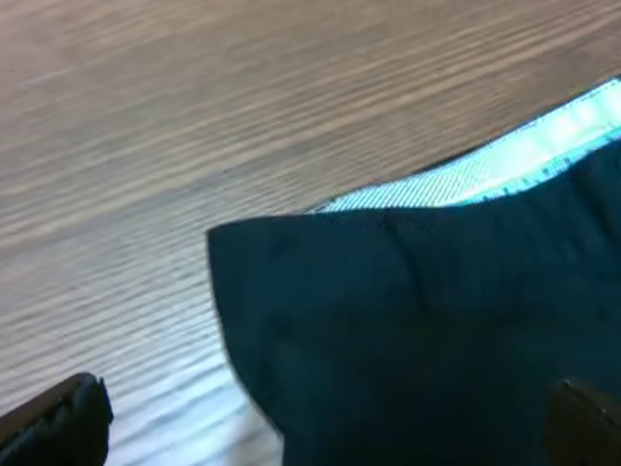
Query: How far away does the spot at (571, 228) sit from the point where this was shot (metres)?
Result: 0.220m
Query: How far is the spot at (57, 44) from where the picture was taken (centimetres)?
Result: 28.5cm
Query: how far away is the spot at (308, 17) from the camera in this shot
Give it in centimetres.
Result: 29.2cm
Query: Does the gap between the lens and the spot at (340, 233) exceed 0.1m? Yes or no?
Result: yes
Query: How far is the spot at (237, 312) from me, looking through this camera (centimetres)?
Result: 21.6cm
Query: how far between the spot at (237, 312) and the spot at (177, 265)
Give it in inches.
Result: 2.0in
